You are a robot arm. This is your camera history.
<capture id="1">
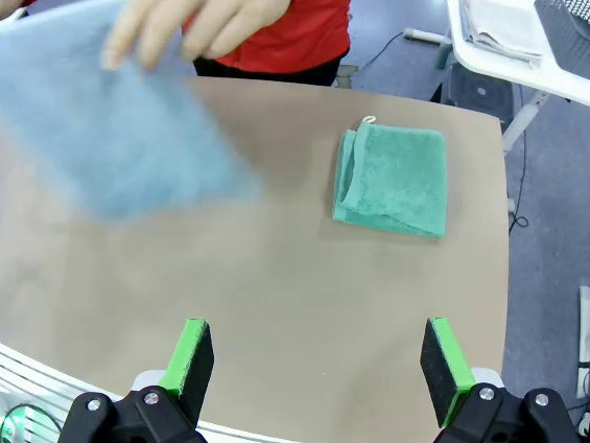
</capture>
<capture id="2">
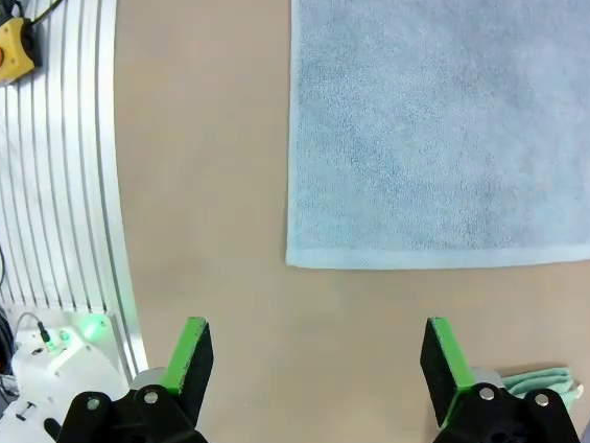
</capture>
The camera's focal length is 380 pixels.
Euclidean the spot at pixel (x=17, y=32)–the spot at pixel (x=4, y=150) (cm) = 18.8
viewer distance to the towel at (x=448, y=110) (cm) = 28.9
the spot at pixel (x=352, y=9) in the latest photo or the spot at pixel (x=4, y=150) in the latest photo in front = spot at pixel (x=352, y=9) in the latest photo
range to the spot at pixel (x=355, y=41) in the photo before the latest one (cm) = 188.7
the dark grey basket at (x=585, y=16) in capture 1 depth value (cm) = 75.3
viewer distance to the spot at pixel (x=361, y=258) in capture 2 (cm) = 32.6
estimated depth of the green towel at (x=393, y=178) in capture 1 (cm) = 56.7
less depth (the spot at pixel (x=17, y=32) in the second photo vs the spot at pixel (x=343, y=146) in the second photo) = spot at pixel (x=343, y=146) in the second photo
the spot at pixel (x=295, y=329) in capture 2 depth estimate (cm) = 34.7
